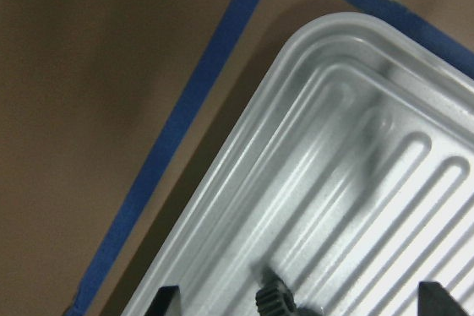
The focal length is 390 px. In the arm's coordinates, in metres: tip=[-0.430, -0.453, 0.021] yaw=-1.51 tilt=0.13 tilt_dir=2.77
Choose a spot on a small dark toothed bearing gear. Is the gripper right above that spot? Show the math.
Small dark toothed bearing gear: at (275, 299)
Spot straight below the gripper: (295, 259)
Offset right in the picture ≈ -0.010 m
Offset up in the picture ≈ -0.012 m
Picture right, in the arm's axes = (cos(yaw), sin(yaw)) = (cos(-1.51), sin(-1.51)) = (0.061, -0.998)
Picture up, in the arm's axes = (-sin(yaw), cos(yaw)) = (0.998, 0.061)
Move = offset right × picture right + offset up × picture up = -0.010 × (0.061, -0.998) + (-0.012) × (0.998, 0.061) = (-0.013, 0.009) m
Goal = tip + move = (-0.430, -0.453) + (-0.013, 0.009) = (-0.443, -0.444) m
Distance to move = √((-0.013)² + 0.009²) = 0.016 m
Lined up (within 0.02 m)? 0.016 < 0.02, so yes
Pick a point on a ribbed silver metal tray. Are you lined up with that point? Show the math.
Ribbed silver metal tray: at (372, 174)
Spot straight below the gripper: (295, 259)
Offset right in the picture ≈ 0.034 m
Offset up in the picture ≈ 0.043 m
Picture right, in the arm's axes = (cos(yaw), sin(yaw)) = (cos(-1.51), sin(-1.51)) = (0.061, -0.998)
Picture up, in the arm's axes = (-sin(yaw), cos(yaw)) = (0.998, 0.061)
Move = offset right × picture right + offset up × picture up = 0.034 × (0.061, -0.998) + 0.043 × (0.998, 0.061) = (0.045, -0.031) m
Goal = tip + move = (-0.430, -0.453) + (0.045, -0.031) = (-0.385, -0.484) m
Distance to move = √(0.045² + (-0.031)²) = 0.055 m
Lined up (within 0.02 m)? 0.055 ≥ 0.02, so no
